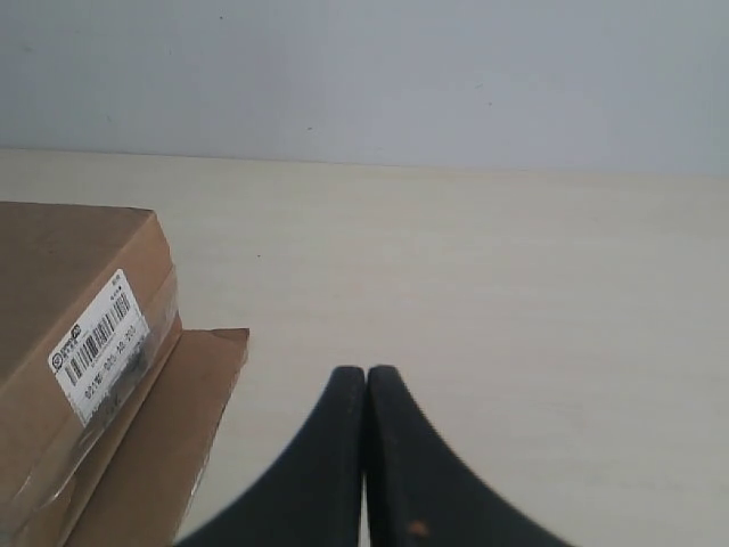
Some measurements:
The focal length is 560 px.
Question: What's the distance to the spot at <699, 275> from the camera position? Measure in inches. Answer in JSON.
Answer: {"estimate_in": 20.4}

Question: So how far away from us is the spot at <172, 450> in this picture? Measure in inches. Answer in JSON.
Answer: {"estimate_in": 13.1}

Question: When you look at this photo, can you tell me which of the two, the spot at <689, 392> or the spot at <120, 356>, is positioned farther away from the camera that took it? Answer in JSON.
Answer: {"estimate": "spot at <689, 392>"}

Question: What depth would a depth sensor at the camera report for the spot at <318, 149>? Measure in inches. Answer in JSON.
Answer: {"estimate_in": 27.9}

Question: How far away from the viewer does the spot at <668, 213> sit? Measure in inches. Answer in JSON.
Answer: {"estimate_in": 24.5}

